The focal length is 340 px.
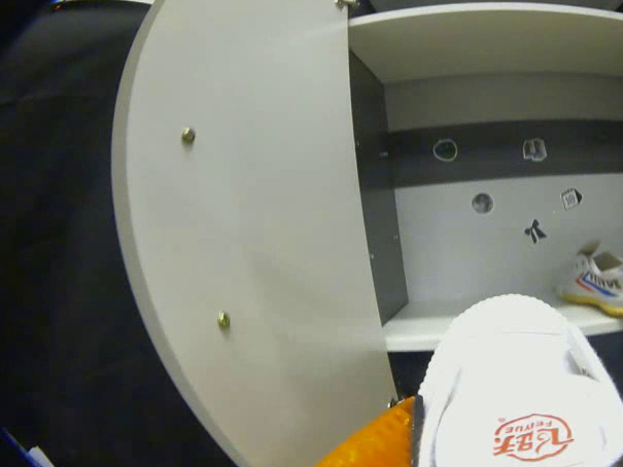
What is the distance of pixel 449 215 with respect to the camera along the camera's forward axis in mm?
551

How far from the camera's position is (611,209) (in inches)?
16.30

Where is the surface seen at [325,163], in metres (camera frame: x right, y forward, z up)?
(0.010, 0.278, 0.068)

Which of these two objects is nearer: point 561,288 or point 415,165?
point 561,288

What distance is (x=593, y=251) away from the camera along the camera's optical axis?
33.0 centimetres

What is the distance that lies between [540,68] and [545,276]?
45.4 cm

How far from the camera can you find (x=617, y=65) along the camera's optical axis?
30.8 centimetres

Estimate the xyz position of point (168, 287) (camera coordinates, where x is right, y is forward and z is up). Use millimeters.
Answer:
(-63, 130, -23)

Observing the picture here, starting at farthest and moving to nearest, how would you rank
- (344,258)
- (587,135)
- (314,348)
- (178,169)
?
(587,135)
(344,258)
(314,348)
(178,169)

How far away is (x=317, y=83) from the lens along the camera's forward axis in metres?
0.263

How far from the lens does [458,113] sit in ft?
1.659

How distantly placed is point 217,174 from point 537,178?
1.763ft

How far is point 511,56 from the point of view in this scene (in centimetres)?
38.0

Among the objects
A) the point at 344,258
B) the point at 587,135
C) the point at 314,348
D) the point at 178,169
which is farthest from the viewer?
the point at 587,135

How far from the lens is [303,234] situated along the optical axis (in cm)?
23.7

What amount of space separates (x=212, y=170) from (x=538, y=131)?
0.548m

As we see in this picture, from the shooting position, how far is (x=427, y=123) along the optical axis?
532 millimetres

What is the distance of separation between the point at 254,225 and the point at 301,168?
0.245 feet

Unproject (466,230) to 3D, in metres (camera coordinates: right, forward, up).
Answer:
(0.277, 0.544, 0.007)

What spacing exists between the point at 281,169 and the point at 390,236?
35.1 cm

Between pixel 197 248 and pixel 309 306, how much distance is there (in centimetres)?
11.1

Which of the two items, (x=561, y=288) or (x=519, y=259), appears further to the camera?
(x=519, y=259)
